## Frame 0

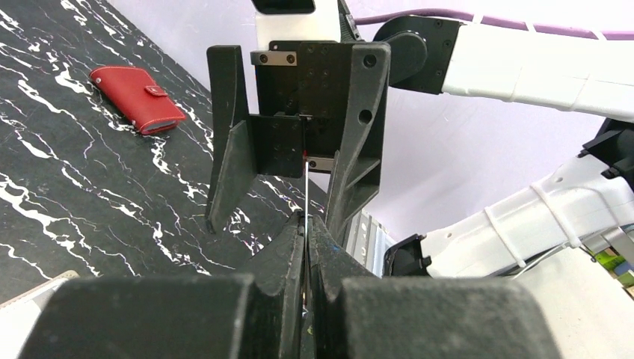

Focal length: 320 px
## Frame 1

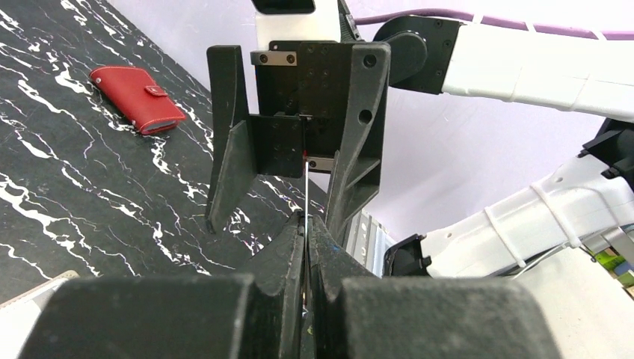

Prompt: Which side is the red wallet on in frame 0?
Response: Left.

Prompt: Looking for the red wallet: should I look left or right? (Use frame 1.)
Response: Left.

